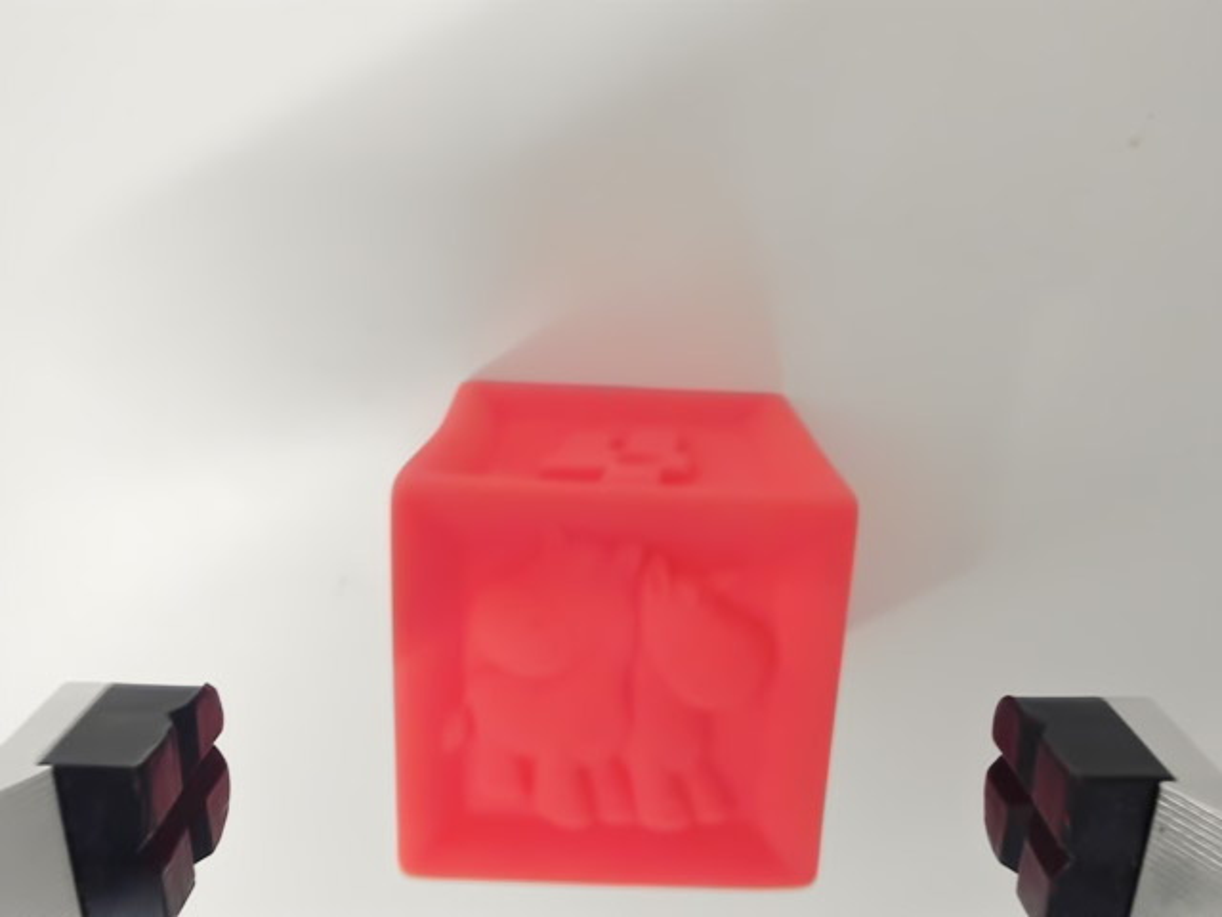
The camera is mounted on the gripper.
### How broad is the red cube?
0.054 m.

